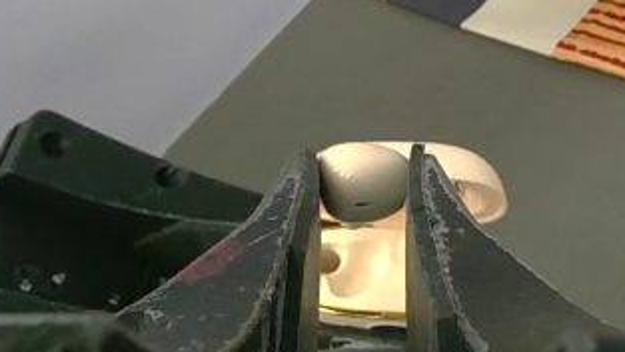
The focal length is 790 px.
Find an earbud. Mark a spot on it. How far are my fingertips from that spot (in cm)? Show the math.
Where the fingertips would meet: at (369, 175), depth ≈ 14.9 cm
Earbud: at (360, 173), depth ≈ 13.7 cm
Forward = object depth − fingertip depth = 13.7 − 14.9 = -1.2 cm
Right of the fingertips ≈ -0.1 cm
Down from the fingertips ≈ -0.2 cm
Total distance = √(forward² + right² + down²) = √((-1.2)² + (-0.1)² + (-0.2)²) = 1.2 cm
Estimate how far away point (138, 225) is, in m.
0.215
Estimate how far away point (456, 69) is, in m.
0.621
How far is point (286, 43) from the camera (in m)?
0.738
